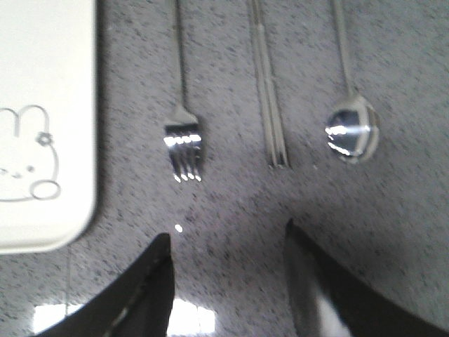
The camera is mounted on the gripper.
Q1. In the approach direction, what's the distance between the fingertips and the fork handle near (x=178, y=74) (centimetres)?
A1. 17.8

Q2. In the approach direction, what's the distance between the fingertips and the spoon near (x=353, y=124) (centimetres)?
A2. 15.2

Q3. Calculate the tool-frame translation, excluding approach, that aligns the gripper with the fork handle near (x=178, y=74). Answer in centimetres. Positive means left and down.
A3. 3.8, -3.9

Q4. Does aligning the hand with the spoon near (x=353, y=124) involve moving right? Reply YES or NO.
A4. YES

